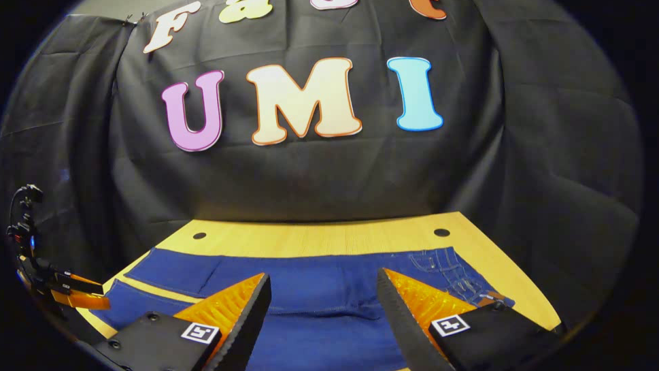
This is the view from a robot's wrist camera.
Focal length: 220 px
**Could you estimate how far the surface at <451, 109> is from the camera?
A: 688 mm
B: 362 mm
C: 2494 mm
D: 1310 mm**
A

**How far does the surface at <196, 139> lie from the point of view of this shot?
A: 709 mm
B: 1717 mm
C: 456 mm
D: 1104 mm**
A

**What is the distance between the surface at <196, 139> and the surface at <451, 109>, measured point to point?
A: 652 mm
B: 434 mm
C: 289 mm
D: 979 mm**
D

**So how far away from us is the surface at <296, 181> in this picture?
A: 3345 mm
B: 770 mm
C: 1605 mm
D: 370 mm**
B

